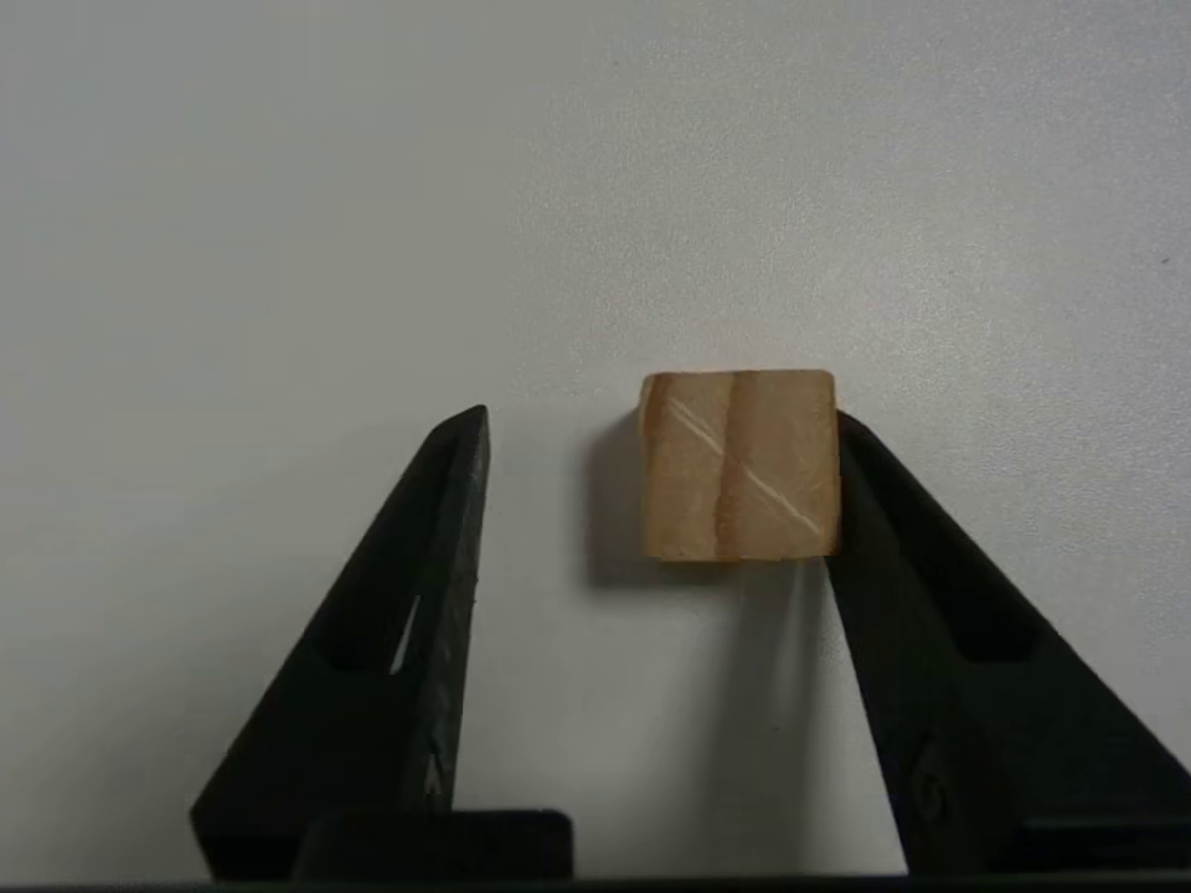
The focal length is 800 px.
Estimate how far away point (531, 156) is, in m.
0.137
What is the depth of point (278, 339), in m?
0.135
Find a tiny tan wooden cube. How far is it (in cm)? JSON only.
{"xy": [738, 426], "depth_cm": 10.4}
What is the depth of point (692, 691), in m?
0.126
